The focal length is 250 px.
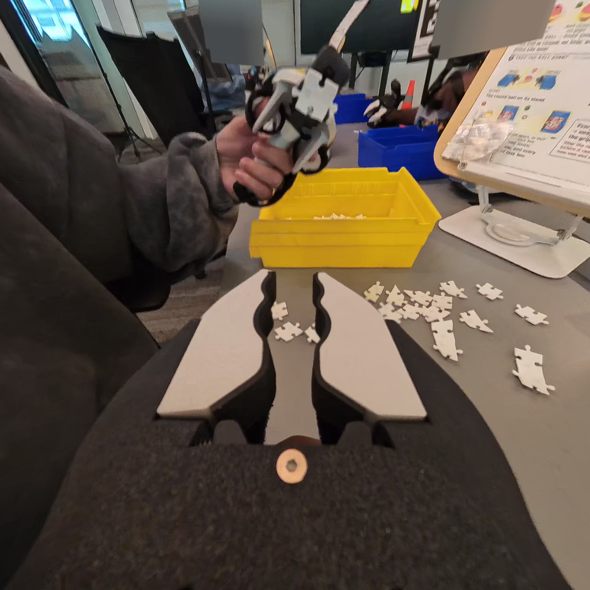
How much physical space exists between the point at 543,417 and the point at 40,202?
586 mm

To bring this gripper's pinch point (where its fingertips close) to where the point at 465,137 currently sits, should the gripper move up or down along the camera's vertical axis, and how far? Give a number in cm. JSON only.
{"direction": "up", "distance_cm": 25.5}

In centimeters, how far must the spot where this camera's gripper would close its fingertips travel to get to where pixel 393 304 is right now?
28.3

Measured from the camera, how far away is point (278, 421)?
0.266 m

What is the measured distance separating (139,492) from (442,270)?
1.605 feet

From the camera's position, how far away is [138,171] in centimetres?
37.6

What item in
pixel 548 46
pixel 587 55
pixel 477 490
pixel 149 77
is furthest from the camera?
pixel 149 77

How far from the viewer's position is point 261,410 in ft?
0.240

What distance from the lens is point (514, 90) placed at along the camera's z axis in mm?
382

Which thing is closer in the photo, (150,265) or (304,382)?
(304,382)

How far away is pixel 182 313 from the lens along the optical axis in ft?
4.278

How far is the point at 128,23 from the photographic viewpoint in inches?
135.44

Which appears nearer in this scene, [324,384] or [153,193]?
[324,384]

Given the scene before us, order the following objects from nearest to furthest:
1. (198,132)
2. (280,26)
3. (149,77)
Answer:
1. (149,77)
2. (198,132)
3. (280,26)

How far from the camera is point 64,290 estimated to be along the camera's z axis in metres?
0.230

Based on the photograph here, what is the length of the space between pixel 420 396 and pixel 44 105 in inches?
17.57

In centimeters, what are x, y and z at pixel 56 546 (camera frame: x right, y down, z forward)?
(-4.0, 4.3, 4.2)

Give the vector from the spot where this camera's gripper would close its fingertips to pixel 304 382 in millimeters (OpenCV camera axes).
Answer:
(12, 115, 155)

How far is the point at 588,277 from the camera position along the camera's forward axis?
407 millimetres

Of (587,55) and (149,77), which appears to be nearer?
(587,55)

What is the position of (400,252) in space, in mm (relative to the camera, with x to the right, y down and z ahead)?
(176, -70, 412)

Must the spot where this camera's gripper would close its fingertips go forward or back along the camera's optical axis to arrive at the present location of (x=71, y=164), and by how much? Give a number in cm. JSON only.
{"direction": "forward", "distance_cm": 16.6}

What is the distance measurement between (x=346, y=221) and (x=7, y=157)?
1.246 feet

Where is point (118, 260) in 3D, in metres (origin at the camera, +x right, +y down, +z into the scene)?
(-0.265, -0.052, 0.373)

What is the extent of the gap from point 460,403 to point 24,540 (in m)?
0.280

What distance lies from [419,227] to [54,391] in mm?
460

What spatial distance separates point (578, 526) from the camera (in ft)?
0.657
